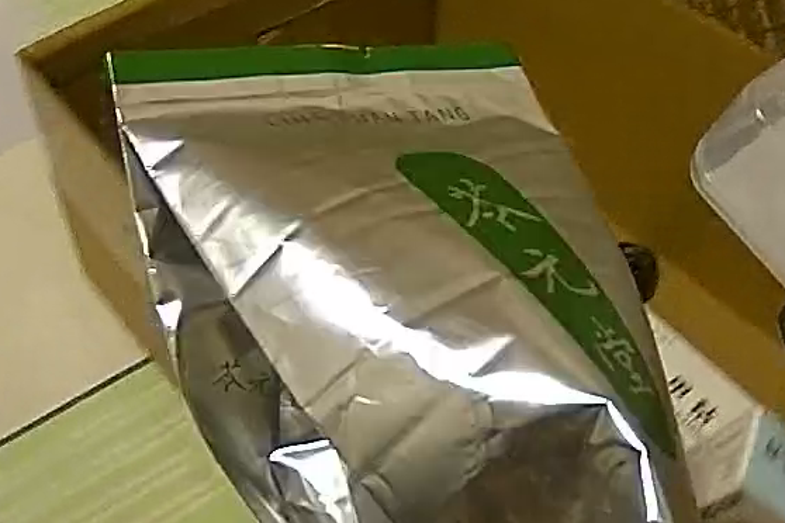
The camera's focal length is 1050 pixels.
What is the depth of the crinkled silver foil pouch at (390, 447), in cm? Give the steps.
Physical size ≈ 5.8 cm
Edges: (232, 485), (666, 383)
Size in pixels = sqrt((666 - 232)^2 + (485 - 383)^2) = 446 px
Depth = focal length * physical size / size in pixels = 1050 * 5.8 / 446 = 13.7 cm
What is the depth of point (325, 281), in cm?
13.0
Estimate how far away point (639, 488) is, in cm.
12.0
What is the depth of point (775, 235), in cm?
19.8
